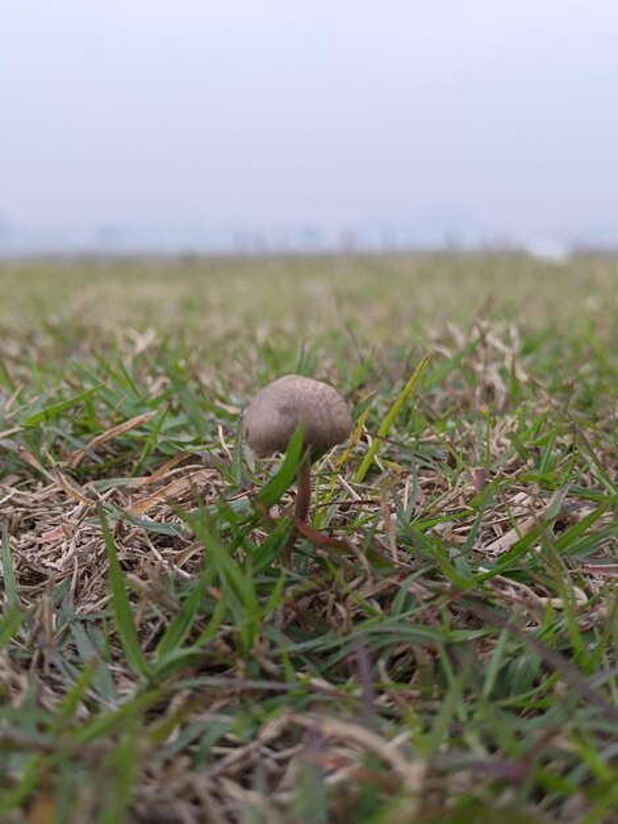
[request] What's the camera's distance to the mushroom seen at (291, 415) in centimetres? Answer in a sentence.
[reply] The mushroom seen at (291, 415) sits about 35.3cm away.
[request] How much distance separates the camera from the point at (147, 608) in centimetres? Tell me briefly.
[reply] Depth: 35.8cm.
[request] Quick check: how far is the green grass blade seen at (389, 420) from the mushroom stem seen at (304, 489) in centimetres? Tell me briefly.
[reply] Just about 5.0cm.
